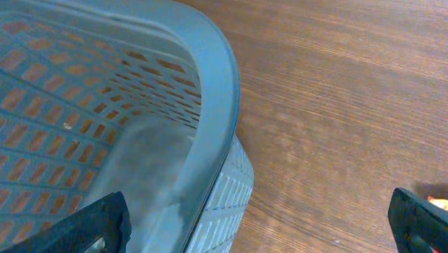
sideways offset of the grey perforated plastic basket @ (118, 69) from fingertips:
5.6 inches to the left.
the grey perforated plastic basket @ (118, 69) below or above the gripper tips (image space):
Above.
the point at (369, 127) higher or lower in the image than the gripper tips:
Higher.
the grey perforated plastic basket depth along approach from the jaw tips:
7.3 inches.
